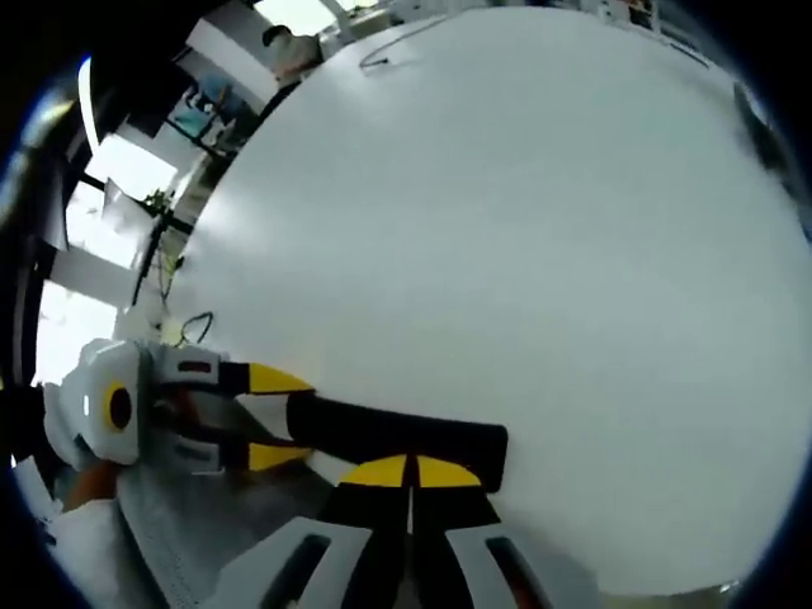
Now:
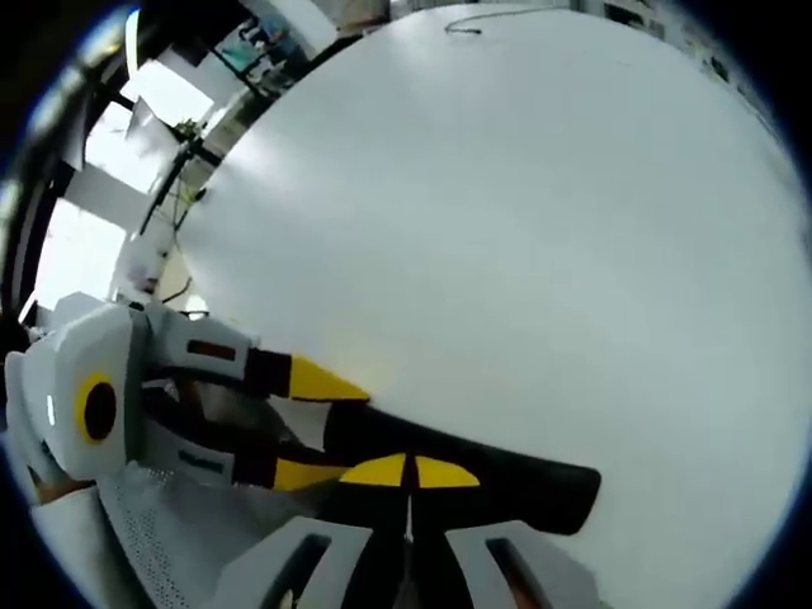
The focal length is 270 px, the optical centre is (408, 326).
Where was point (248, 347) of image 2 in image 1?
[218, 361]
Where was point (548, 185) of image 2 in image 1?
[432, 187]
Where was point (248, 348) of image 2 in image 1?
[218, 362]
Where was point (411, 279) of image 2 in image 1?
[336, 294]
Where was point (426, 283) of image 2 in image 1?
[346, 294]
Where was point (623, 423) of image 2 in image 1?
[533, 367]
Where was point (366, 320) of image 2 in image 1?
[309, 334]
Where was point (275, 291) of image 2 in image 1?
[248, 329]
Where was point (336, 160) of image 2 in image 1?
[279, 213]
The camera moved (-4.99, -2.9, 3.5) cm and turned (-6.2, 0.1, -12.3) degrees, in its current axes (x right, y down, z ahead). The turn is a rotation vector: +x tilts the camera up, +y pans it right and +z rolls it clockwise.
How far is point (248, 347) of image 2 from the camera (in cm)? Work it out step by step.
In image 1: (218, 361)
Lens distortion: too large to triangulate
Estimated depth: about 11.2 cm
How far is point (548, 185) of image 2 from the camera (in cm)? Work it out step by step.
In image 1: (432, 187)
Lens distortion: too large to triangulate
Estimated depth: about 14.5 cm
